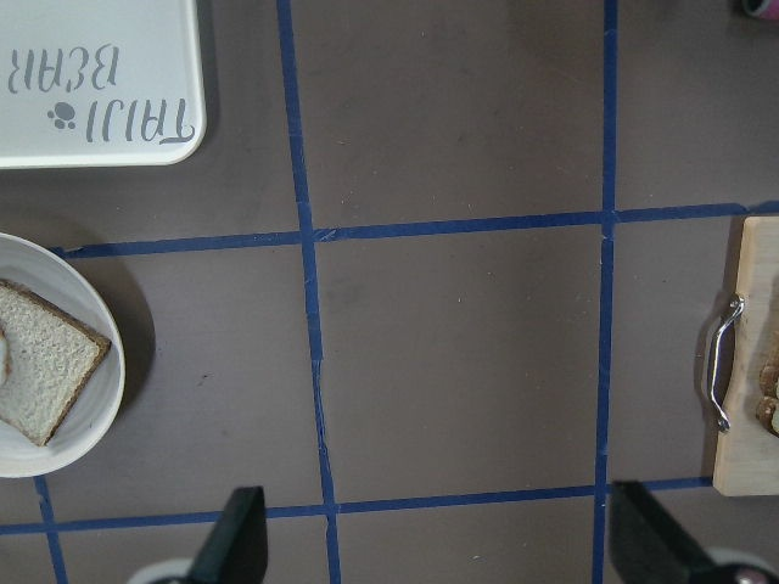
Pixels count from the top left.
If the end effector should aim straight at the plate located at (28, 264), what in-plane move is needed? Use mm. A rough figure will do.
292 mm left, then 54 mm up.
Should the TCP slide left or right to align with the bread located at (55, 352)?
Left.
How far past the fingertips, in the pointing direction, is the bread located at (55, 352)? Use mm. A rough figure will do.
Roughly 277 mm.
